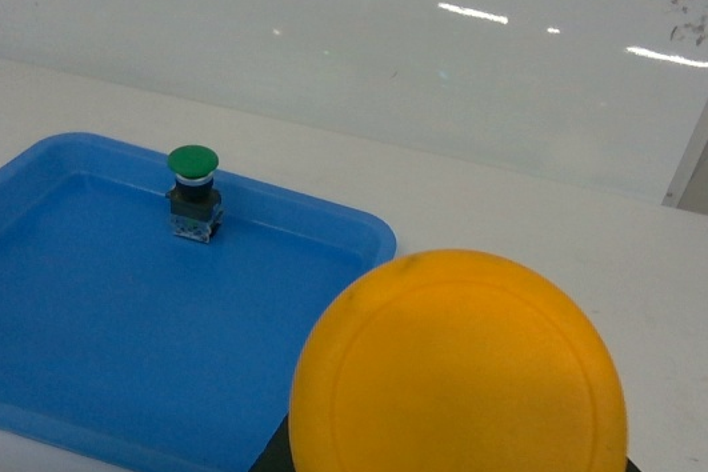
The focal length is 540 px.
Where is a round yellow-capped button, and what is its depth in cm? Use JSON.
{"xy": [460, 395], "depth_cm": 6.4}
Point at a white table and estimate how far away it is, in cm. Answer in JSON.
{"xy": [690, 306], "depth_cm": 50.2}
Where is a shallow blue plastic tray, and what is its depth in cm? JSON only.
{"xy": [74, 320], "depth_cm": 36.3}
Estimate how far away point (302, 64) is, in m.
0.61
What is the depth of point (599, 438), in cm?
6.3
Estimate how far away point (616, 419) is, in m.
0.06
